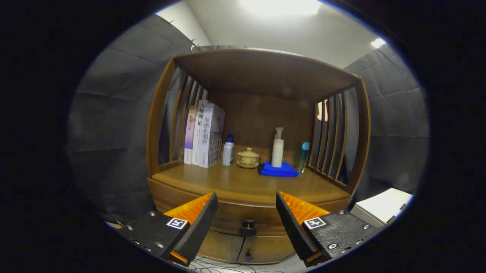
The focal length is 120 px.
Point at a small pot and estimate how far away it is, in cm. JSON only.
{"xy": [248, 156], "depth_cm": 44.1}
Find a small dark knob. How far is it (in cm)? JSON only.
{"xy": [247, 231], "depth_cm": 19.5}
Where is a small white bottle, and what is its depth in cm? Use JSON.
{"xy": [230, 141], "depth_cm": 44.9}
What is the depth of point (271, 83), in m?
0.395
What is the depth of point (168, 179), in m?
0.253
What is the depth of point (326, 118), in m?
0.424
